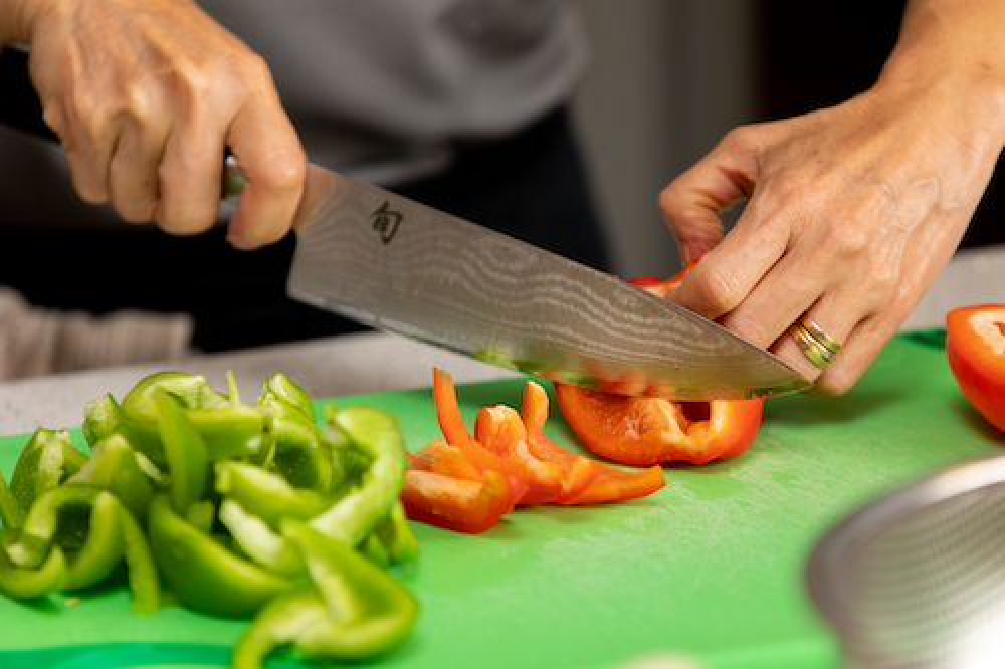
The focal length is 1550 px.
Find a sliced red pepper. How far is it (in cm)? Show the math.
Position in the image: (658, 416)
Edges: (557, 398), (756, 432)
Apparent size = sqrt((756 - 557)**2 + (432 - 398)**2) = 202 px
Actual size ~ 7.0 cm
Depth = focal length * actual size / apparent size = 1550 * 7.0 / 202 = 53.7 cm
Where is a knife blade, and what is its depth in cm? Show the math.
Position in the image: (511, 300)
Edges: (234, 179), (805, 388)
Apparent size = sqrt((805 - 234)**2 + (388 - 179)**2) = 608 px
Actual size ~ 22.2 cm
Depth = focal length * actual size / apparent size = 1550 * 22.2 / 608 = 56.6 cm
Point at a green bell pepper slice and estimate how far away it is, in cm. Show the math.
Position in the image: (208, 567)
Edges: (147, 525), (262, 605)
Apparent size = sqrt((262 - 147)**2 + (605 - 525)**2) = 140 px
Actual size ~ 4.0 cm
Depth = focal length * actual size / apparent size = 1550 * 4.0 / 140 = 44.3 cm
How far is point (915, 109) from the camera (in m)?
0.567
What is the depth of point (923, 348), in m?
0.639
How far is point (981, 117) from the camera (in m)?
0.571
